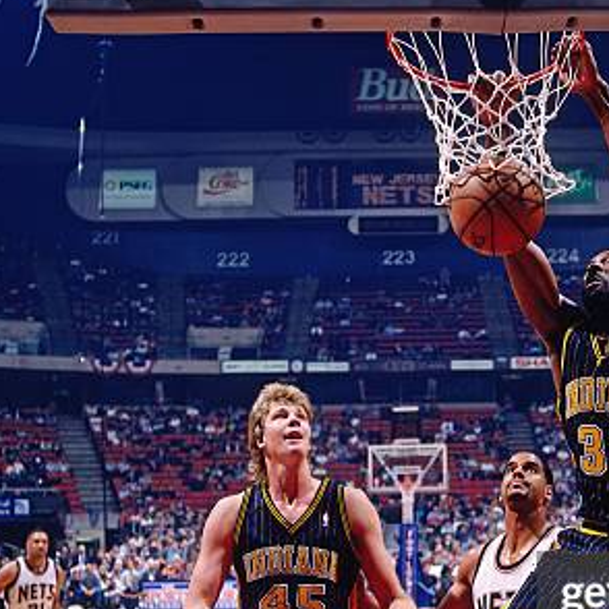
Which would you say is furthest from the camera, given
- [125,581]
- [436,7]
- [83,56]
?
[83,56]

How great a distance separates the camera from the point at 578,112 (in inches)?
1272

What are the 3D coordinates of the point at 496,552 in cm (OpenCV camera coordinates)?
(83, 107, 433)

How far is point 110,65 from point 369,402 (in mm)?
12419

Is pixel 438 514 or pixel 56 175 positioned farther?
pixel 56 175

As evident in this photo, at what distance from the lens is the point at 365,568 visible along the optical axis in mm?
3844

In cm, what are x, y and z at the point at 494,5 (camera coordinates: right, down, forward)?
(70, -109, 383)

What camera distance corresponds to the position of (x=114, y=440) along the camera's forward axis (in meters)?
31.6

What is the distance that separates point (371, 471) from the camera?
23780 mm

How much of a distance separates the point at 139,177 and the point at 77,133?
2.24 meters

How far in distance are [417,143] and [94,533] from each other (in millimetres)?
15743

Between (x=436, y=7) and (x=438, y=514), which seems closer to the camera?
(x=436, y=7)

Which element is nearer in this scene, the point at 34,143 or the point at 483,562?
the point at 483,562

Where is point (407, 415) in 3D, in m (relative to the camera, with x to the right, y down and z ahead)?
(3.16, 3.42, 31.51)

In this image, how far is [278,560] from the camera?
3.86 meters

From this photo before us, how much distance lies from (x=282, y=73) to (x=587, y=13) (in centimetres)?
2788

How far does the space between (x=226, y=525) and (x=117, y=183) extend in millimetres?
31362

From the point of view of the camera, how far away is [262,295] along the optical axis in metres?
34.8

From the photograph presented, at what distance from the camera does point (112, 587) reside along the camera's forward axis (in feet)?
79.4

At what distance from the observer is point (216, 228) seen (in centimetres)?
3555

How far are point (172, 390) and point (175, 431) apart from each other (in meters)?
2.09

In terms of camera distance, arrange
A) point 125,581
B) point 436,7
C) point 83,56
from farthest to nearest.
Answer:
1. point 83,56
2. point 125,581
3. point 436,7

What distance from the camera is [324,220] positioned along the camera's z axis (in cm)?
3453
